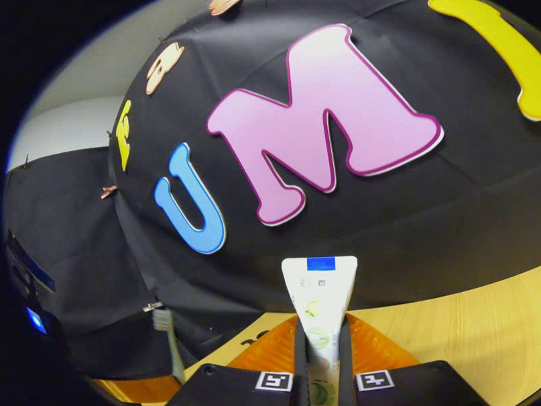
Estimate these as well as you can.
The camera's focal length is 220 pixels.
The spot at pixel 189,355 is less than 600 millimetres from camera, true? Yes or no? no
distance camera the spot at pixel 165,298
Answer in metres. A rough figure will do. That's 0.89 metres.
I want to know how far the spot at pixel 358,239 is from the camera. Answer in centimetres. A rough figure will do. Estimated at 35 centimetres.
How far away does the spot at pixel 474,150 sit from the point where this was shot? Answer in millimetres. Roughly 186 millimetres.
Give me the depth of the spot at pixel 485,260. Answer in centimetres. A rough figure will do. Around 21 centimetres.
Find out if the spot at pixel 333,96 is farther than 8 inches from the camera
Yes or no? yes
